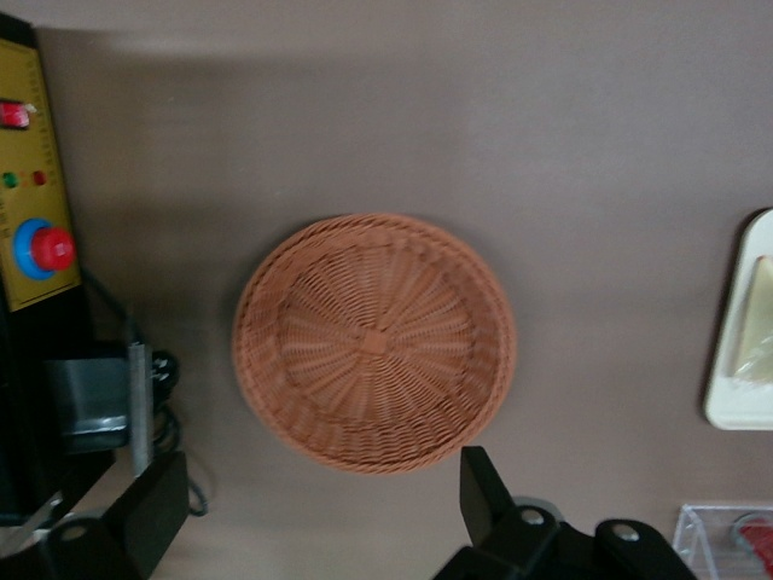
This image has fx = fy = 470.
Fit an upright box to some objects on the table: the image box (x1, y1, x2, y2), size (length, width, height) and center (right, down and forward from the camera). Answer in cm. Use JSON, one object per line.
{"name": "round wicker basket", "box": [233, 214, 516, 474], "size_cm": [28.2, 28.0, 5.8], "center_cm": [-1.3, 6.0, 51.0]}

